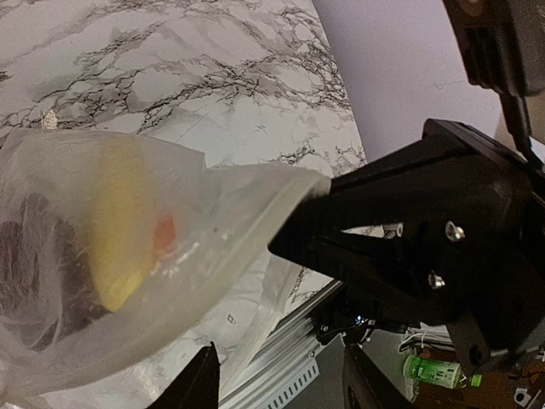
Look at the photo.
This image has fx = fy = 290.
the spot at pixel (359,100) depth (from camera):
55.7 centimetres
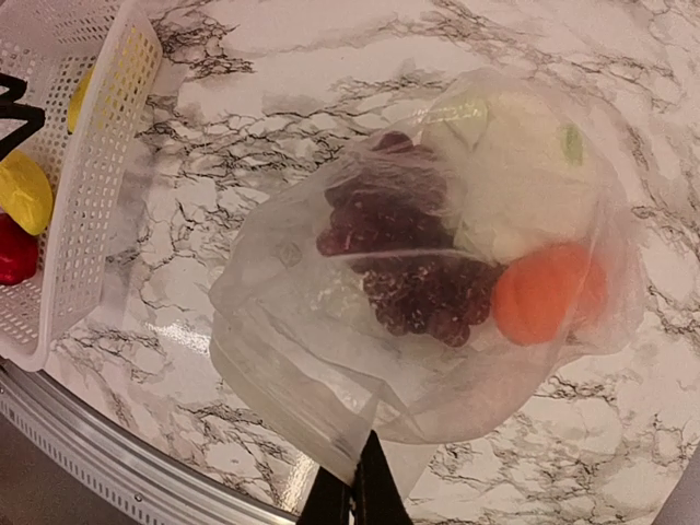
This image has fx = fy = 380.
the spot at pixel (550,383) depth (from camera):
26.9 centimetres
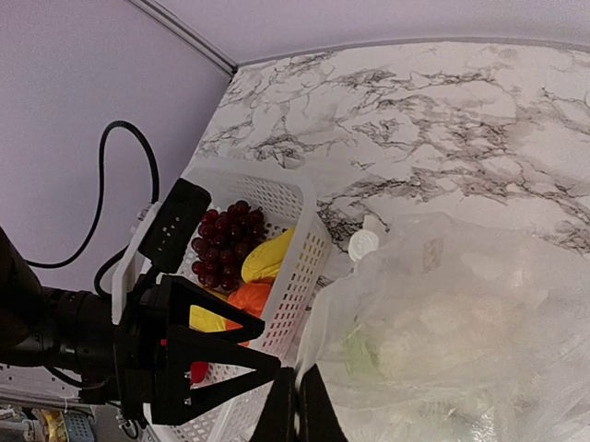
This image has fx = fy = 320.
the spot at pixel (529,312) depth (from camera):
22.3 centimetres
